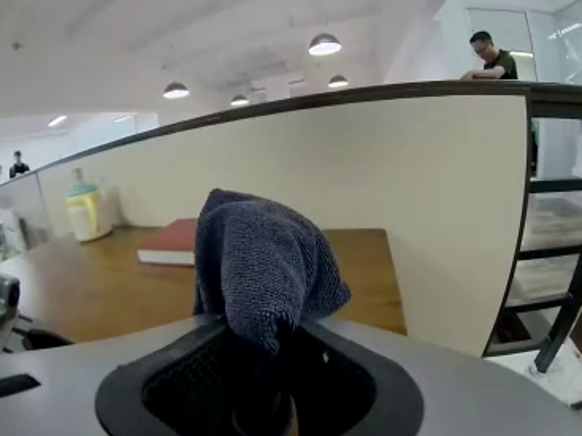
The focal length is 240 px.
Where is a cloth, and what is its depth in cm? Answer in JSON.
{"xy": [268, 270], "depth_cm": 9.4}
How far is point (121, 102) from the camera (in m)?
4.571
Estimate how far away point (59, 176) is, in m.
0.842
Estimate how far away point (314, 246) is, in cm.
11.1
